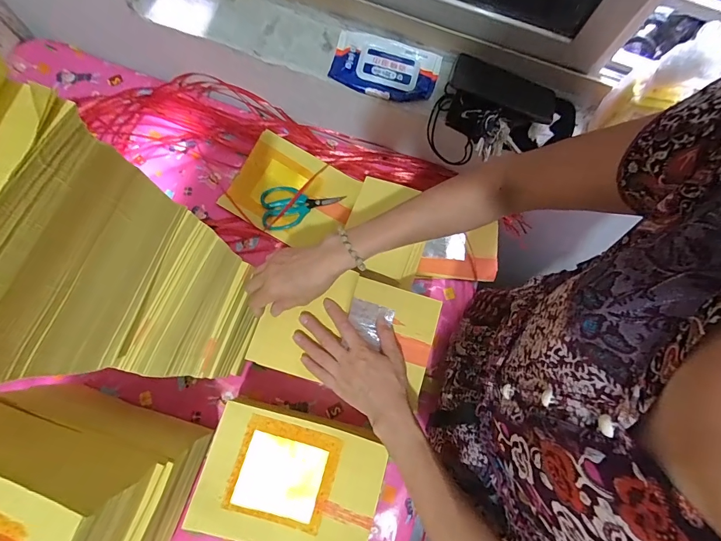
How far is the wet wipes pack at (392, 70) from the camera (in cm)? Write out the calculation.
Edge pixels: (333, 55), (436, 85)
True size ~ 17.4 cm
Size in pixels = sqrt((436 - 333)**2 + (85 - 55)**2) = 107 px
Focal length ~ 370 px
Depth = focal length * true size / size in pixels = 370 * 17.4 / 107 = 60.2 cm
